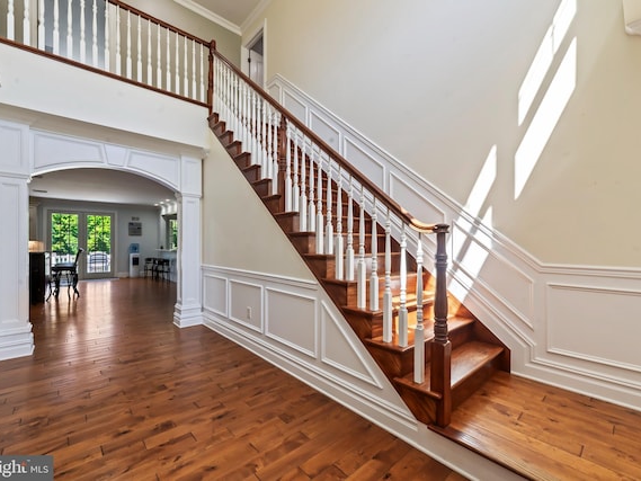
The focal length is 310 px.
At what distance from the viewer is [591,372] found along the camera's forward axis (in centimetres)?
199

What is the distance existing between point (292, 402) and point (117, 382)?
59.0 inches

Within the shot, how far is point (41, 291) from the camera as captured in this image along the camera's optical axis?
6118 mm

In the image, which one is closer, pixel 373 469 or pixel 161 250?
pixel 373 469

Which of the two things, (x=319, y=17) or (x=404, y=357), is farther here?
(x=319, y=17)

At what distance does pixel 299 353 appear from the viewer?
2.75m

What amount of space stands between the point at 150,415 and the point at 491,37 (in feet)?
12.6

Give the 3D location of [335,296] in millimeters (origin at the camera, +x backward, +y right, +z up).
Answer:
(-2353, 117, -428)

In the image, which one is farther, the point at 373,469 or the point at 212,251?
the point at 212,251

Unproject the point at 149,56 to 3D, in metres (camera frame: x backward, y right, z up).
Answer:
(-3.94, -2.10, 2.26)

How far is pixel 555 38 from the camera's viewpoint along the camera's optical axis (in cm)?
213

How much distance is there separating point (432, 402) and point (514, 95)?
2.32 meters

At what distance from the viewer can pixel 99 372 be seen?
286cm

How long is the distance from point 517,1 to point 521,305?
7.71ft

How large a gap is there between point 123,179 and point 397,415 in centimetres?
702

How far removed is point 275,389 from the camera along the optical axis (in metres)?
2.53

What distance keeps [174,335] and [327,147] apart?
3082mm

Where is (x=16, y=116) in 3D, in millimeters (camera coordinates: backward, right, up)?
(-3223, -2991, 1223)

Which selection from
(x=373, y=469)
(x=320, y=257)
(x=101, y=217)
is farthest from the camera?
(x=101, y=217)

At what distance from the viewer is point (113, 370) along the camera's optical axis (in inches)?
114

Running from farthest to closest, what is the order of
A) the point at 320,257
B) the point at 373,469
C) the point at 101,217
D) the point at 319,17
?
the point at 101,217 → the point at 319,17 → the point at 320,257 → the point at 373,469

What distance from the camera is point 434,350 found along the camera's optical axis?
169cm

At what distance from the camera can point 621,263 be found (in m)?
1.89
